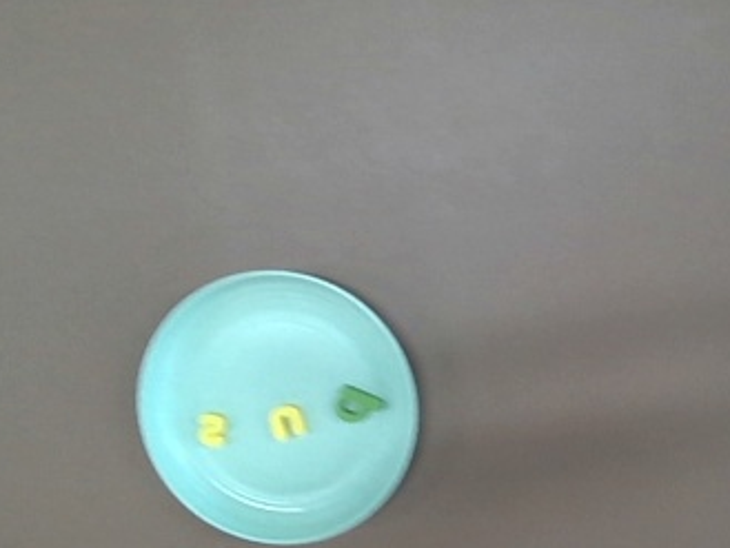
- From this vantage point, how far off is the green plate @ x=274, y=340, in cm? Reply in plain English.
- It's 62.5cm away.
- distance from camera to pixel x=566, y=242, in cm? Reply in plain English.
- Roughly 58.9cm.
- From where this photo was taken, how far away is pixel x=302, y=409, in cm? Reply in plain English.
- I'd estimate 62.5cm.
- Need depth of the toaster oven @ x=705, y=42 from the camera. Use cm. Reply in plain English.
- I can't spot any toaster oven.
